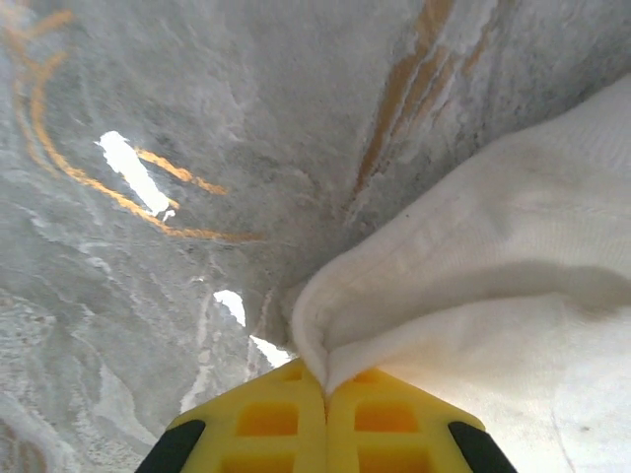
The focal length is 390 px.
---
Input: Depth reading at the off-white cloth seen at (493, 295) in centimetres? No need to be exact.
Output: ~9 cm
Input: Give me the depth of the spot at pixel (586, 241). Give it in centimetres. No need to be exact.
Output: ~8 cm
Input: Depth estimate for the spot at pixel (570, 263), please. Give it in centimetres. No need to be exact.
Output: ~9 cm
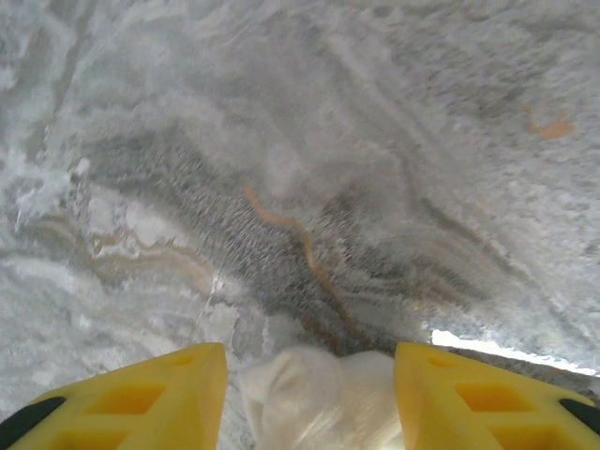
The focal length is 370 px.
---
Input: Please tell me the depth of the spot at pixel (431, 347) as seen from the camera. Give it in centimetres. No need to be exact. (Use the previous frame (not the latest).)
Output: ~9 cm
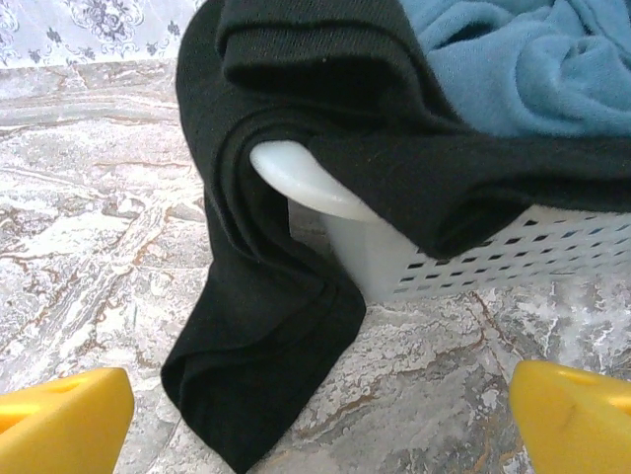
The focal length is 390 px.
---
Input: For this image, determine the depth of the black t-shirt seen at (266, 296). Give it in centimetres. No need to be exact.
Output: ~16 cm
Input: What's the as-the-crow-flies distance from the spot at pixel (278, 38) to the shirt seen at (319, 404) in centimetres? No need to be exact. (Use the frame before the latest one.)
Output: ~10 cm
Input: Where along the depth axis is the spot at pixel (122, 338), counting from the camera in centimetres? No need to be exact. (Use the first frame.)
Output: ~9 cm
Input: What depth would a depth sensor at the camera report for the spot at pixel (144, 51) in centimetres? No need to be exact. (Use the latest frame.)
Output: ~39 cm
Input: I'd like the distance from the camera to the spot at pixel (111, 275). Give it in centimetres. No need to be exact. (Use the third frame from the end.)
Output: ~9 cm
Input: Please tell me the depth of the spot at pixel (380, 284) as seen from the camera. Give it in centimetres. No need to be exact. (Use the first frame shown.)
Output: ~9 cm
